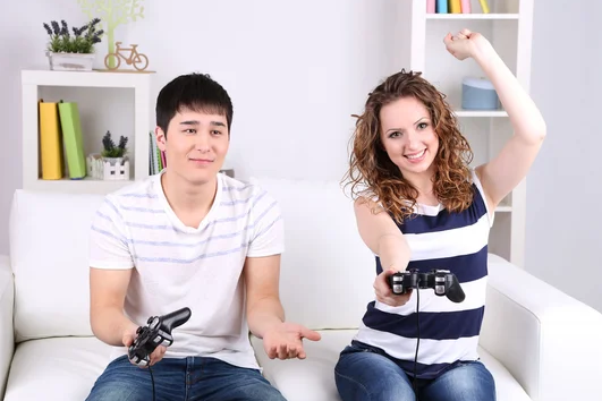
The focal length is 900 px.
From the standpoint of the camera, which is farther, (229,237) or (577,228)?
(577,228)

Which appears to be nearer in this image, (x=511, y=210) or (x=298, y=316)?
(x=298, y=316)

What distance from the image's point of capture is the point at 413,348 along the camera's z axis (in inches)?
77.0

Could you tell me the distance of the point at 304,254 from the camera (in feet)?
8.04

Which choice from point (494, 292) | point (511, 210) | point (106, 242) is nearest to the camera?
point (106, 242)

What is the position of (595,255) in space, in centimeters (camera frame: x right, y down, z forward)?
(119, 22, 364)

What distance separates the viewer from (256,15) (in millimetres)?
3524

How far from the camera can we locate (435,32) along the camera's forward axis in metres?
3.46

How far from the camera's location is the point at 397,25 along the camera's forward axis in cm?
351

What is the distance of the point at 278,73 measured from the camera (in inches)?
140

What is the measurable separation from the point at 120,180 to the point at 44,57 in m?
0.62

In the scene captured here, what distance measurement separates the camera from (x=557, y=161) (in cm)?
359

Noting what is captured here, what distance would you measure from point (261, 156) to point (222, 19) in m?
0.56

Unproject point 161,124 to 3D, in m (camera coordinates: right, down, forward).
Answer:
(-0.32, -0.17, 2.05)

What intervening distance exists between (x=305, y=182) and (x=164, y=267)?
2.15ft

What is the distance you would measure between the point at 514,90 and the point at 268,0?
1786 mm

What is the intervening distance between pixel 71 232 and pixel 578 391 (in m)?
1.34

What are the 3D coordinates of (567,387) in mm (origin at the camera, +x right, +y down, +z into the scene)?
(623, 439, 2108)

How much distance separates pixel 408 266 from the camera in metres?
1.96

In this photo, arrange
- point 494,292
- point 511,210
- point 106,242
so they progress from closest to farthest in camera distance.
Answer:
point 106,242, point 494,292, point 511,210

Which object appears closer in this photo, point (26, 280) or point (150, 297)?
point (150, 297)

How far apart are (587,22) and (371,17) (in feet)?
2.76

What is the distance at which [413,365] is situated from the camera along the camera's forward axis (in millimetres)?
1950
